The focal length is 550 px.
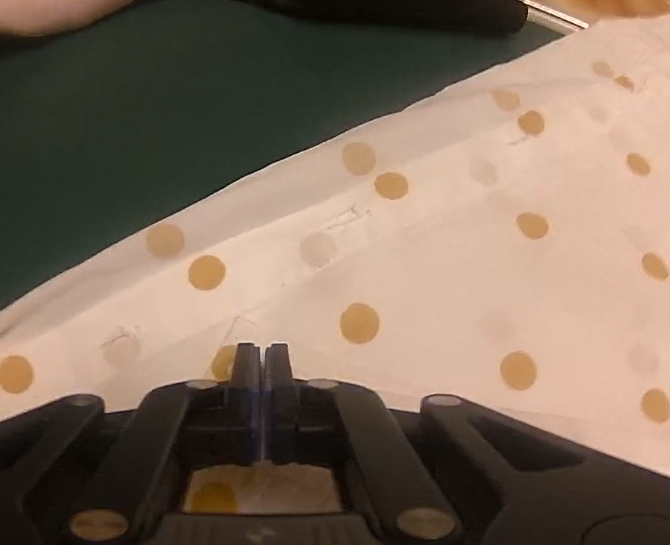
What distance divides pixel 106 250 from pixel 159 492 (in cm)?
13.8

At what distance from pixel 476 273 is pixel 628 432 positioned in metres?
0.080

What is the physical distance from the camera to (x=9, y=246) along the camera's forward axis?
0.635 feet

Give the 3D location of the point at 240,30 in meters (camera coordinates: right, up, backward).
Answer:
(-0.046, 0.123, -0.261)

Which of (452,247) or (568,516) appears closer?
(568,516)

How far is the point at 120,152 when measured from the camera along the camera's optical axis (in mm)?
219

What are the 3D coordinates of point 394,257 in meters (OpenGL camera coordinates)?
(0.021, 0.005, -0.196)

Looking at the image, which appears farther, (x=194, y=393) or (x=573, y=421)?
(x=573, y=421)

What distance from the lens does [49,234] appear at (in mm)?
197

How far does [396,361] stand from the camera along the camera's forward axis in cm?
17.7

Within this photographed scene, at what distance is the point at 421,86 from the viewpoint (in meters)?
0.243

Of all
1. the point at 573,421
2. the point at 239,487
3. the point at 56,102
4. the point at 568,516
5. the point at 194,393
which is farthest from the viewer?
the point at 56,102

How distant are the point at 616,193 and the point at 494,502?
7.44 inches

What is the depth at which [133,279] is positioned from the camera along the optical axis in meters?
0.182

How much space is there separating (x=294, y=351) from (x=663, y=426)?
0.133 m

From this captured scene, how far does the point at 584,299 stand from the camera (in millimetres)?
190

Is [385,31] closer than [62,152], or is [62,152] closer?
[62,152]

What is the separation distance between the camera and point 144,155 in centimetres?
21.8

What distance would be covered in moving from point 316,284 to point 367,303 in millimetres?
18

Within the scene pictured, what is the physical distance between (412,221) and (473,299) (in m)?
0.037

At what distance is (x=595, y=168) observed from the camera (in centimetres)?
22.2

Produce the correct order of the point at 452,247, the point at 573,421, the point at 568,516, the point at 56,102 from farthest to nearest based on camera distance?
1. the point at 56,102
2. the point at 452,247
3. the point at 573,421
4. the point at 568,516

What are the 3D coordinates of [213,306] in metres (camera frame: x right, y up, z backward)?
(-0.040, -0.011, -0.180)
